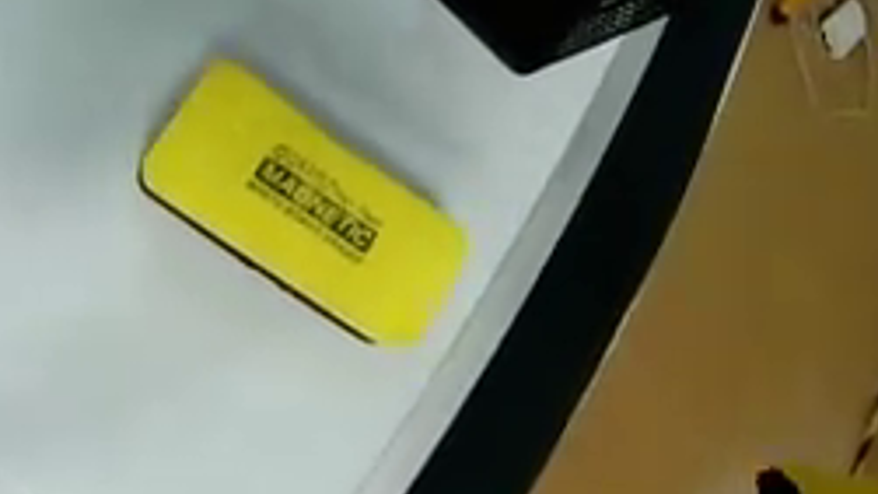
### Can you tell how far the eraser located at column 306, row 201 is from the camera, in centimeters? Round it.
24cm

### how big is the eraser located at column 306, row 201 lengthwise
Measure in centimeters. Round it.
11cm

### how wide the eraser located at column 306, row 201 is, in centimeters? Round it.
5cm

